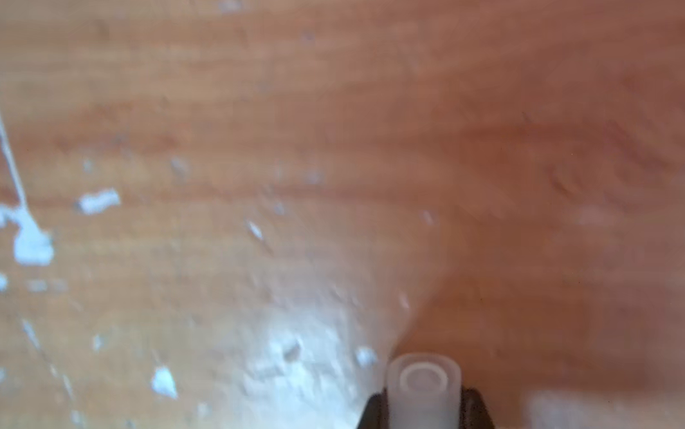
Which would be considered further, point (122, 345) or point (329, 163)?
point (122, 345)

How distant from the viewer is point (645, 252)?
0.080m

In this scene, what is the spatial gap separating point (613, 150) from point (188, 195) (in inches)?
3.58

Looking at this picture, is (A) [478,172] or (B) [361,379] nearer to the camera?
(A) [478,172]

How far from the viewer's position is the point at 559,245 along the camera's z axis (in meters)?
0.084

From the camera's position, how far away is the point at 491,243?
88 mm

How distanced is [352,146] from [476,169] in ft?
0.087

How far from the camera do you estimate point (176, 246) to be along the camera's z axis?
0.109 m

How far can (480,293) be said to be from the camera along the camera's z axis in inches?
3.62

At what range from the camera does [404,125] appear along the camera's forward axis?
8.7 cm

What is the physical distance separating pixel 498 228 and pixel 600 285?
24 millimetres

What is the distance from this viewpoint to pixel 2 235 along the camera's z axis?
12.0 cm

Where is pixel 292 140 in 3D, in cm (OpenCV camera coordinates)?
(-1.0, -1.5, 9.4)

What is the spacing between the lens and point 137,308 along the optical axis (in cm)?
11.6

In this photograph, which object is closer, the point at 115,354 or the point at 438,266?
the point at 438,266

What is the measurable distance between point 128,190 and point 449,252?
0.239 ft

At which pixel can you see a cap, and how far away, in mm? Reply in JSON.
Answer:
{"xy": [423, 386], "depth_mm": 93}

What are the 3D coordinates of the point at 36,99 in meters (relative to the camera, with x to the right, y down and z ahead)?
(-0.065, -0.025, 0.108)
